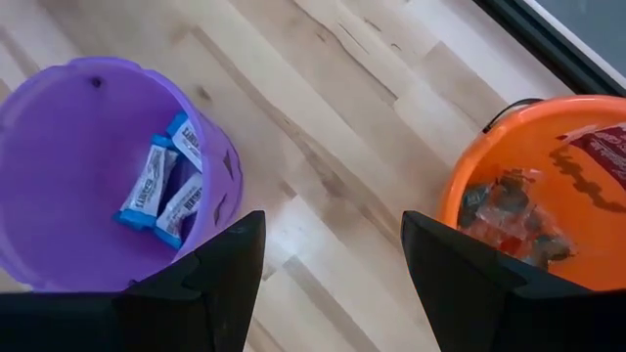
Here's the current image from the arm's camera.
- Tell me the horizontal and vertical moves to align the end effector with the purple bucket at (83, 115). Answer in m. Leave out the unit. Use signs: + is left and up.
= (0.210, 0.006)
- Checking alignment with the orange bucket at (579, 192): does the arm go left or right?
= right
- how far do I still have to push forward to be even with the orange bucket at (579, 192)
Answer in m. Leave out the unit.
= 0.147
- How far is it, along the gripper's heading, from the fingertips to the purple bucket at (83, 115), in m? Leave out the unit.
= 0.179
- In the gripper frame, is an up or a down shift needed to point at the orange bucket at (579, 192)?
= down
